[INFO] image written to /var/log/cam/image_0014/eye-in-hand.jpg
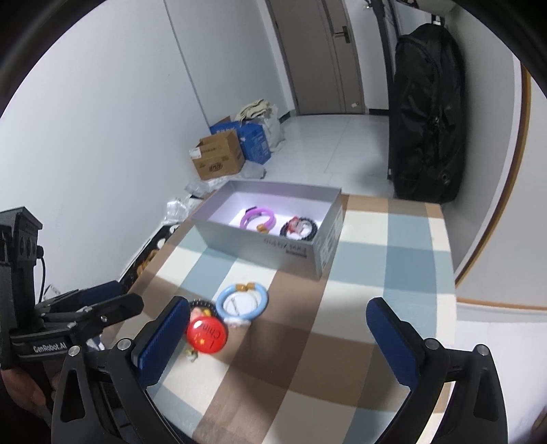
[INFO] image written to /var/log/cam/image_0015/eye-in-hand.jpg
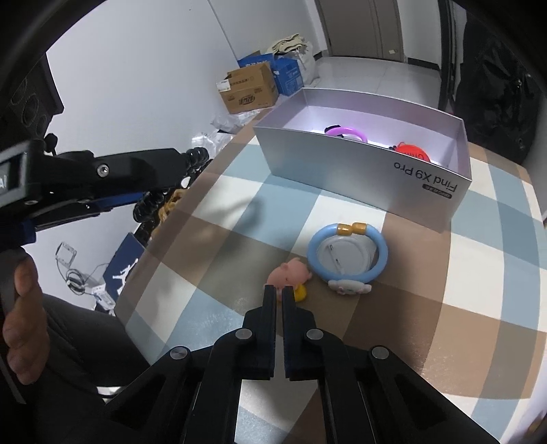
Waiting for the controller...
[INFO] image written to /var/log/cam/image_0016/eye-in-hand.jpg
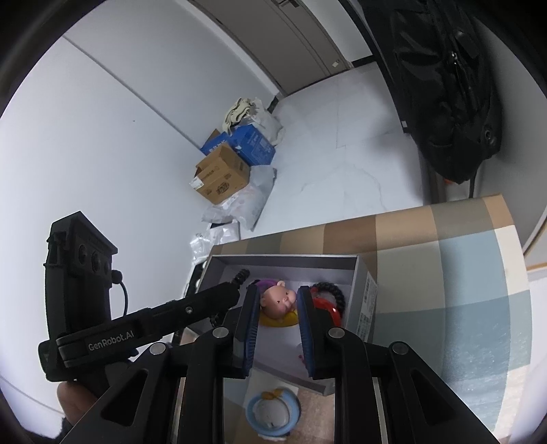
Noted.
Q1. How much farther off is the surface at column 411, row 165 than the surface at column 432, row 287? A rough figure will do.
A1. 21 in more distance.

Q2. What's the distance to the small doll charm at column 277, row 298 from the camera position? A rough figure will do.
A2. I'd estimate 5 in.

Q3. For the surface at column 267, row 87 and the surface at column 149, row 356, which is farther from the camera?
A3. The more distant is the surface at column 267, row 87.

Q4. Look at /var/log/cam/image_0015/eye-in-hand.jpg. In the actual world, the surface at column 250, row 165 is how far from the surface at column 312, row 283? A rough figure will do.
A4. The distance is about 6 in.

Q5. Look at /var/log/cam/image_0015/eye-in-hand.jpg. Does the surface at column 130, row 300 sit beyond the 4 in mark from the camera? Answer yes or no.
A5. yes

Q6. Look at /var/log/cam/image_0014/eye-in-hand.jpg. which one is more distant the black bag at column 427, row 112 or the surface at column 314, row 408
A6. My answer is the black bag at column 427, row 112.

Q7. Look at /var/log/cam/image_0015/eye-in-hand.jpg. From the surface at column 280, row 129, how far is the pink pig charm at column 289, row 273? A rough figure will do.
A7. Estimated: 4 in.

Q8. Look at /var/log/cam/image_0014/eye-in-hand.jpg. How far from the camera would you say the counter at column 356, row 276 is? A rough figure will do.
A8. Close to 9 in.

